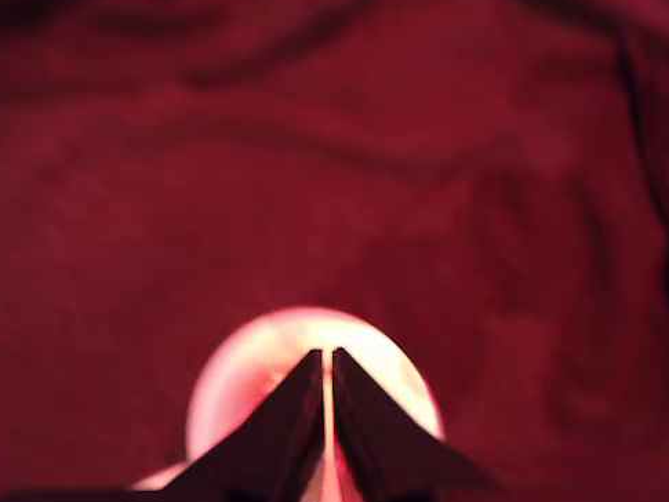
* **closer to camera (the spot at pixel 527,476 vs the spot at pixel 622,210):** The spot at pixel 527,476.
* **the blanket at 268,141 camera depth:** 33 cm.
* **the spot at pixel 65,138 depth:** 32 cm.
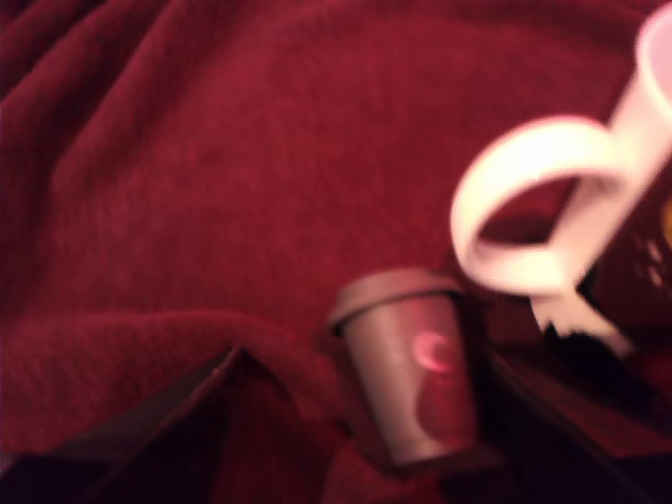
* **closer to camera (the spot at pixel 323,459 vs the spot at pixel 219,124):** The spot at pixel 323,459.
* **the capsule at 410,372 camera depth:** 11 cm.
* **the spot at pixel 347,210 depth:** 17 cm.
